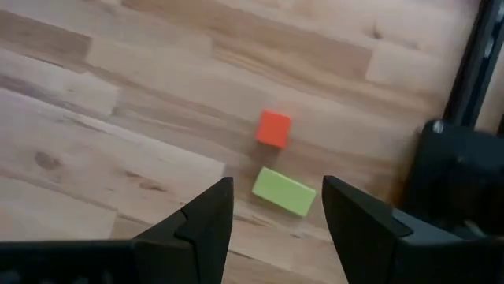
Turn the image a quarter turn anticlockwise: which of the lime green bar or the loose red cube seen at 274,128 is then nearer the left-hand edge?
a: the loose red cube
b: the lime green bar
a
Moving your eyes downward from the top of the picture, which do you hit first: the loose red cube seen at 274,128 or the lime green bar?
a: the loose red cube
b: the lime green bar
a
